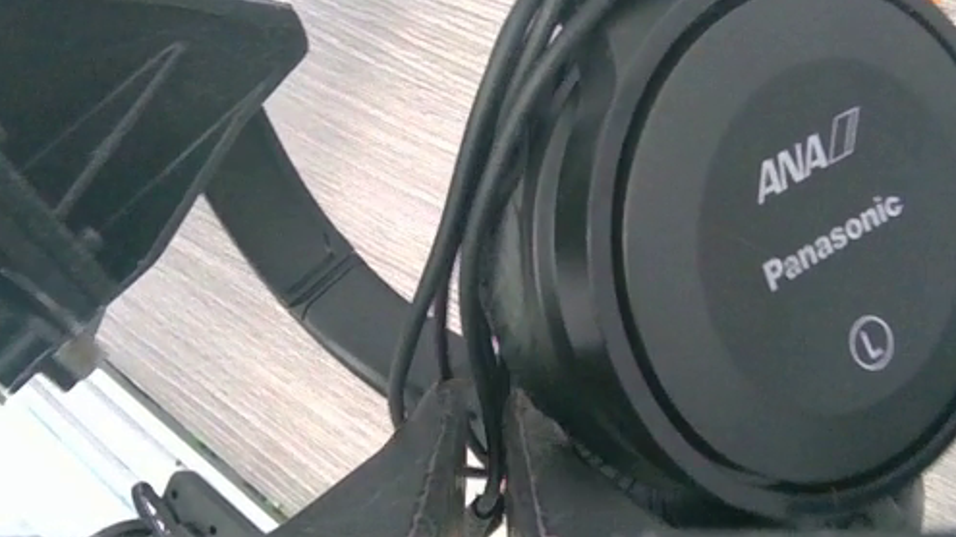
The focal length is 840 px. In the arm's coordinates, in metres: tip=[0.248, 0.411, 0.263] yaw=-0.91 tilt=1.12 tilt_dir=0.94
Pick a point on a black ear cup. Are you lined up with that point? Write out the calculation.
Black ear cup: at (761, 244)
Spot straight below the gripper: (772, 434)
Error right in the picture ≈ 0.056 m
Error up in the picture ≈ 0.016 m
Picture right, in the arm's axes = (cos(yaw), sin(yaw)) = (cos(-0.91), sin(-0.91)) = (0.614, -0.790)
Picture up, in the arm's axes = (-sin(yaw), cos(yaw)) = (0.790, 0.614)
Move = error right * picture right + error up * picture up = 0.056 * (0.614, -0.790) + 0.016 * (0.790, 0.614) = (0.047, -0.034) m
New position = tip + move = (0.248, 0.411) + (0.047, -0.034) = (0.295, 0.377) m
Length of the move = sqrt(0.047^2 + (-0.034)^2) = 0.058 m
Lined up (within 0.02 m)? 0.058 >= 0.02, so no
